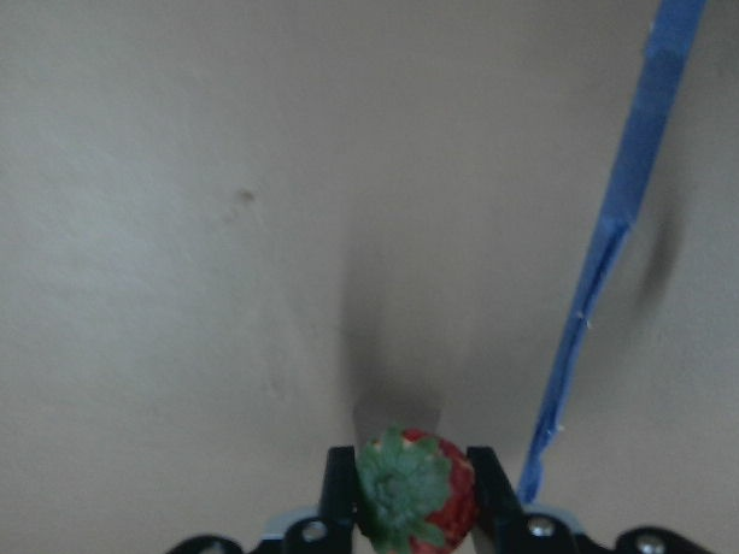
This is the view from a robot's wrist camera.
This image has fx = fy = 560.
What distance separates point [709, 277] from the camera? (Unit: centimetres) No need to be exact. About 15 cm.
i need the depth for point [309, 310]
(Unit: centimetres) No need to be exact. Estimated at 15 cm.
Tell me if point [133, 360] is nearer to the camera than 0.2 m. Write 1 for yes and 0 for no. 1
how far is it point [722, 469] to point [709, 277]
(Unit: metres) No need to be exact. They're about 0.06 m apart.
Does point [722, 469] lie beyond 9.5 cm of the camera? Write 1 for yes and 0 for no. 1
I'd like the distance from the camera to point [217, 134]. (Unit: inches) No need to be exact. Somewhere near 5 in.
